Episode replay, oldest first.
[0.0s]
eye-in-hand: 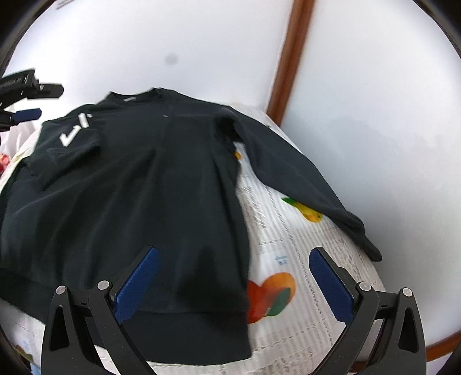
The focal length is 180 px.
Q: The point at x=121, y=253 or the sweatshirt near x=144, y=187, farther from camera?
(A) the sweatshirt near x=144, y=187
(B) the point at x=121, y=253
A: (A) the sweatshirt near x=144, y=187
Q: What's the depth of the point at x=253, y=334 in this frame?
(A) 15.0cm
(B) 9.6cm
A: (A) 15.0cm
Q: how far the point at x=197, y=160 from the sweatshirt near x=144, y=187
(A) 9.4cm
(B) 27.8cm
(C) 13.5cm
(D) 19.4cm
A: (A) 9.4cm
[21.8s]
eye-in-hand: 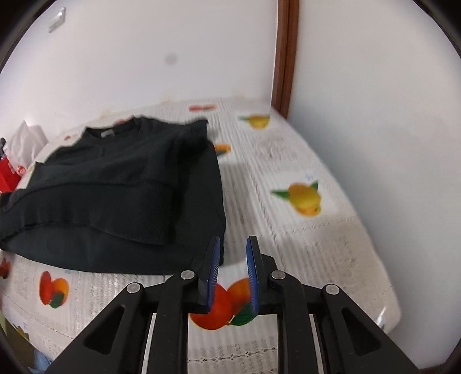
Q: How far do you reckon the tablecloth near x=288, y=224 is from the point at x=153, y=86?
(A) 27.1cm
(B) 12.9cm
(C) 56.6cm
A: (C) 56.6cm
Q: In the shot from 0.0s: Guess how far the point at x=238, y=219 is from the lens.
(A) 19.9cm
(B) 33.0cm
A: (A) 19.9cm
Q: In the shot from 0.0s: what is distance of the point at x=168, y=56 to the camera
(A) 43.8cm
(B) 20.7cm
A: (A) 43.8cm
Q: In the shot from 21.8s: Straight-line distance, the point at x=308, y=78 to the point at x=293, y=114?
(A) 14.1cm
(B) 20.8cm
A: (A) 14.1cm
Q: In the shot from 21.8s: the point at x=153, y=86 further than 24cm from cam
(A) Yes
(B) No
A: (A) Yes
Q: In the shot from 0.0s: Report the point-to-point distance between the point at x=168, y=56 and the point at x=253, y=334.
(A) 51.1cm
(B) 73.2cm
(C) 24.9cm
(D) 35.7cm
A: (B) 73.2cm
